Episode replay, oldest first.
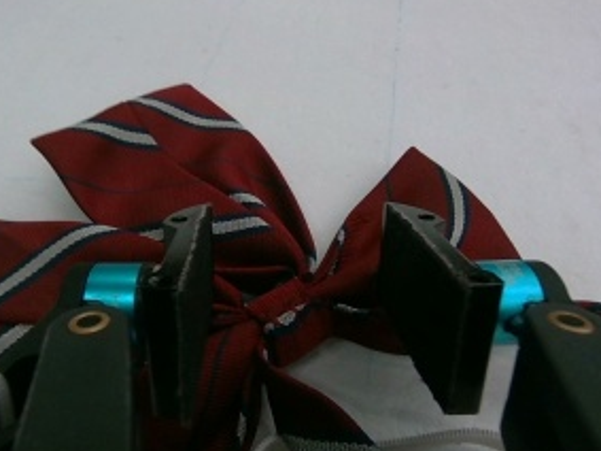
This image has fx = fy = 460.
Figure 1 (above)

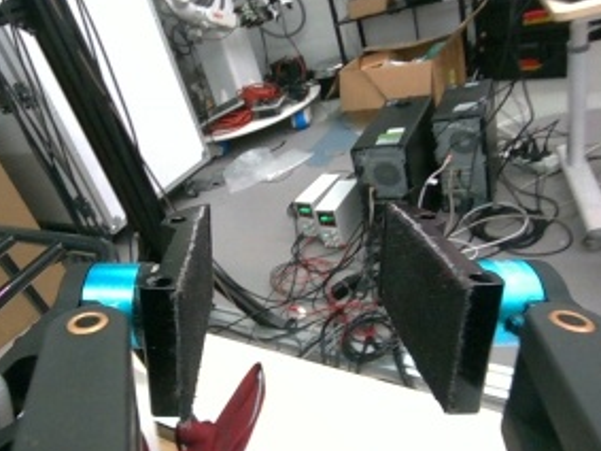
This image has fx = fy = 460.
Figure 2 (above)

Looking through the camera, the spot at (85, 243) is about 0.194 m away.
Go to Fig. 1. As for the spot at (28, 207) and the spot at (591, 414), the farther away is the spot at (28, 207).
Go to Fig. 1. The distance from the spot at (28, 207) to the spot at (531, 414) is 0.148 m.
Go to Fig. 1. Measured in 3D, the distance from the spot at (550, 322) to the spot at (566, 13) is 0.216 m.
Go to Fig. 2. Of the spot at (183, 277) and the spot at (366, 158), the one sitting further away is the spot at (366, 158).
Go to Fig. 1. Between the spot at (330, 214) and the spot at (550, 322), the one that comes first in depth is the spot at (550, 322).
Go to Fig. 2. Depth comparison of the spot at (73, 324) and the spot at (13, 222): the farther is the spot at (13, 222).
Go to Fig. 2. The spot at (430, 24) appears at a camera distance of 2.864 m.
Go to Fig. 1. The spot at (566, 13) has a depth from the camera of 0.229 m.
